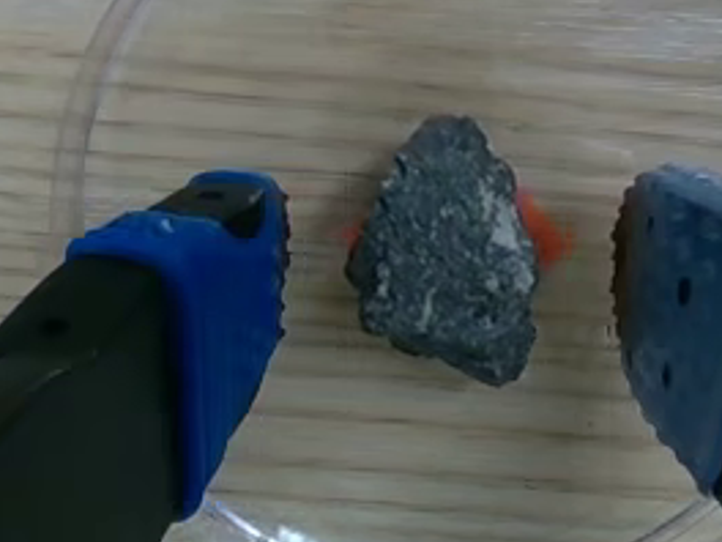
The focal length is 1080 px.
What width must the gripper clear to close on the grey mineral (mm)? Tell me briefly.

Just about 19 mm.

